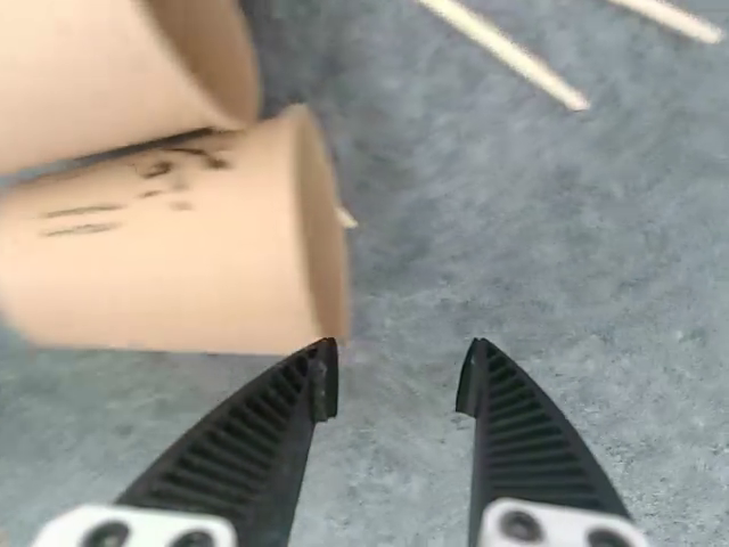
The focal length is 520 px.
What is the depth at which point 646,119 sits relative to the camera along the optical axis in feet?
0.678

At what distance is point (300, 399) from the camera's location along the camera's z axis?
0.108 metres

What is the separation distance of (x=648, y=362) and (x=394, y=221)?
0.152 meters

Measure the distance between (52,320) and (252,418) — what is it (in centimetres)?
8.4

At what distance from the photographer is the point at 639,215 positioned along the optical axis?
0.223m

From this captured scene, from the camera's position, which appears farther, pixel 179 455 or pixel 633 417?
pixel 633 417

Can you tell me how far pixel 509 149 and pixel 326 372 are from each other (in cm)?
12.7

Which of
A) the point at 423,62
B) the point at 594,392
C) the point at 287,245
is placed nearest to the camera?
the point at 287,245

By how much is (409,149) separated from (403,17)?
45 millimetres

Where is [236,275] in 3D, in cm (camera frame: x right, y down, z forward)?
(-3.1, 0.2, 13.2)

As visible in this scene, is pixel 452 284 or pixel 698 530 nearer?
pixel 452 284

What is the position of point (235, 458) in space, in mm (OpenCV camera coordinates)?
(-21, 33, 89)

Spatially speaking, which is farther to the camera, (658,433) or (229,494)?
(658,433)

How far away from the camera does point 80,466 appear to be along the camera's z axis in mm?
237

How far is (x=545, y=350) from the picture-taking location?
0.794 feet

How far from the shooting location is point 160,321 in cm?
14.4

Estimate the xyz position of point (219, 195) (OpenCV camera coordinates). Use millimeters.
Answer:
(-35, -19, 132)

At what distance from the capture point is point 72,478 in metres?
0.240

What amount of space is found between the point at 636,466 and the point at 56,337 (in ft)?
0.942

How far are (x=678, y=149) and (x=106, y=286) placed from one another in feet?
0.720

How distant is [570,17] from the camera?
0.612ft

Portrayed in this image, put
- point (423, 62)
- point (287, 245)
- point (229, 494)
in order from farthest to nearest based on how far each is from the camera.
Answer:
point (423, 62)
point (287, 245)
point (229, 494)

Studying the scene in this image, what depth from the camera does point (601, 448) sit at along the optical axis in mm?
274
